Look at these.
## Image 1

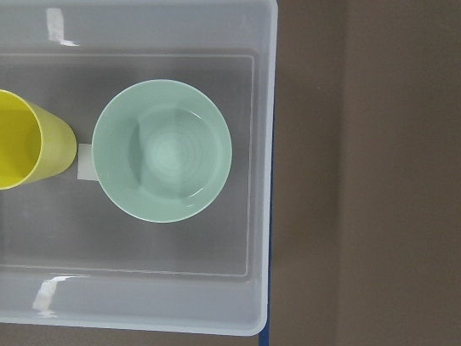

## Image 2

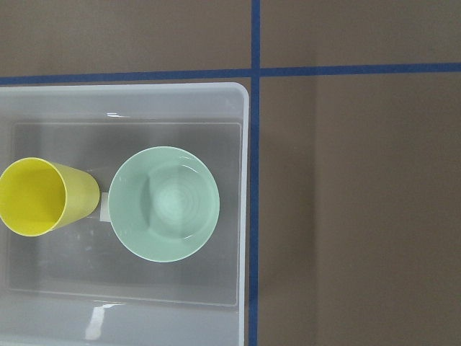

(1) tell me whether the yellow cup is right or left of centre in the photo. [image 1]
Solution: Left.
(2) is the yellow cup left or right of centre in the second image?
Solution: Left.
